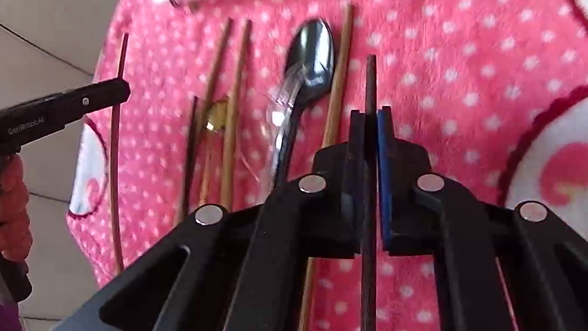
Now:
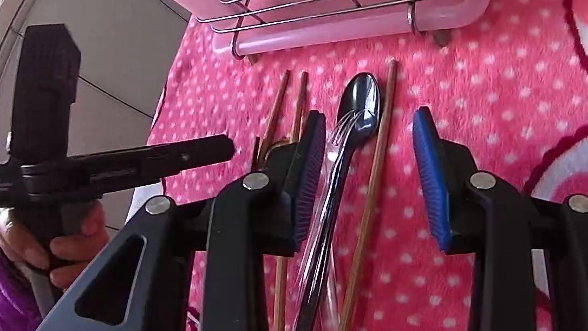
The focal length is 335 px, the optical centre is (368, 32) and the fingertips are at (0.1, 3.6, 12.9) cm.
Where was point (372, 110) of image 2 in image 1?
[325, 63]
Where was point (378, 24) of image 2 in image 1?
out of view
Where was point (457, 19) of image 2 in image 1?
out of view
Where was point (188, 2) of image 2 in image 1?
out of view
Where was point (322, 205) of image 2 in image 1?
[267, 177]
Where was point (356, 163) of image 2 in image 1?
[306, 126]
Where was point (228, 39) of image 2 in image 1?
out of view
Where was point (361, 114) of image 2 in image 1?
[311, 68]
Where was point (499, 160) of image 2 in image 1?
[479, 124]
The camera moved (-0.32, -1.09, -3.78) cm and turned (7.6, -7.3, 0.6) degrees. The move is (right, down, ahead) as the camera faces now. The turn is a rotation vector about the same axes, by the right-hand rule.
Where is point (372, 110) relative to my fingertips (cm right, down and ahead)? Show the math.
Match in image 1: (325, 63)
Lens distortion: small
Corrected for the turn = (325, 63) rotated by (-7.6, 7.3, -0.6) degrees = (368, 108)
Parallax in x = 368 - 372 = -4 px, too small to triangulate
Estimated depth ≈ 22.6 cm
Right of the camera = (x - centre x) × depth / focal length = (372 - 368) × 22.6 / 335 = 0.3 cm
Down from the camera = (y - centre y) × depth / focal length = (110 - 32) × 22.6 / 335 = 5.3 cm
Offset = (right, down, depth) - fingertips = (0.3, 5.3, 22.6) - (0.1, 3.6, 12.9) = (0.2, 1.7, 9.7) cm
Between the fingers? no
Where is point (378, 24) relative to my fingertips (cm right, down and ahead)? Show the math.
Match in image 1: out of view, so can't triangulate
Estimated depth ≈ 23.2 cm
Right of the camera = (x - centre x) × depth / focal length = (378 - 368) × 23.2 / 335 = 0.7 cm
Down from the camera = (y - centre y) × depth / focal length = (24 - 32) × 23.2 / 335 = -0.6 cm
Offset = (right, down, depth) - fingertips = (0.7, -0.6, 23.2) - (0.1, 3.6, 12.9) = (0.6, -4.2, 10.3) cm
Between the fingers? no
